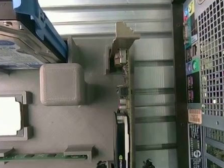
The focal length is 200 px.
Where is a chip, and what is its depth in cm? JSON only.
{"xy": [4, 116], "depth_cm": 25.5}
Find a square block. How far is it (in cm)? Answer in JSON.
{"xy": [62, 84], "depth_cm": 13.4}
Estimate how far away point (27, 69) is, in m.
0.270
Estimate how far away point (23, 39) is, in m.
0.154
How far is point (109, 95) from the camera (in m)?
0.276
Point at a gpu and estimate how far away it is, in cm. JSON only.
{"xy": [121, 139], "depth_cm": 20.1}
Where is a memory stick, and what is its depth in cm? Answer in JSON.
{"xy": [31, 156], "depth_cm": 25.9}
